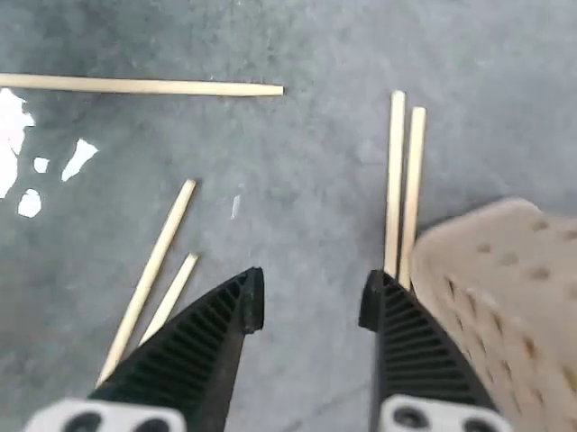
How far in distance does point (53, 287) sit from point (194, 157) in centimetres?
9.2

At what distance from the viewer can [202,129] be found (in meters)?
0.192

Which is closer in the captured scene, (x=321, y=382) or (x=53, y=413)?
(x=53, y=413)

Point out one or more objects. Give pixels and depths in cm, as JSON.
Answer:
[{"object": "tabletop", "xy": [297, 179], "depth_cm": 20.1}, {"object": "basket", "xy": [505, 287], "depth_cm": 14.3}]

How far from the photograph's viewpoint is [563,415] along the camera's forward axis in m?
0.116

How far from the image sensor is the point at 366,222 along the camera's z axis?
20.8 cm

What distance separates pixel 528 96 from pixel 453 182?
0.057 meters

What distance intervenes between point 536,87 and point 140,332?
0.236 m

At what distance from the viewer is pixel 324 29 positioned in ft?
0.631

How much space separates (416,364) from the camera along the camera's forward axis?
0.089 metres

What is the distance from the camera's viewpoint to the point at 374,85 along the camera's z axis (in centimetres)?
19.9

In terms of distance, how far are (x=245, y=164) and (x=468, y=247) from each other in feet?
0.359

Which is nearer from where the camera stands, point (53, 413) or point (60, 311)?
point (53, 413)

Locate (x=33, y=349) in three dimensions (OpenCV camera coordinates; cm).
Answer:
(-13.0, 6.6, 20.1)

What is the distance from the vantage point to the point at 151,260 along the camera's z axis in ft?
0.649

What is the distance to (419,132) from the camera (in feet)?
0.669

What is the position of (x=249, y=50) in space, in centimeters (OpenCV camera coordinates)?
(-2.3, -7.7, 19.0)

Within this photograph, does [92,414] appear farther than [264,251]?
No
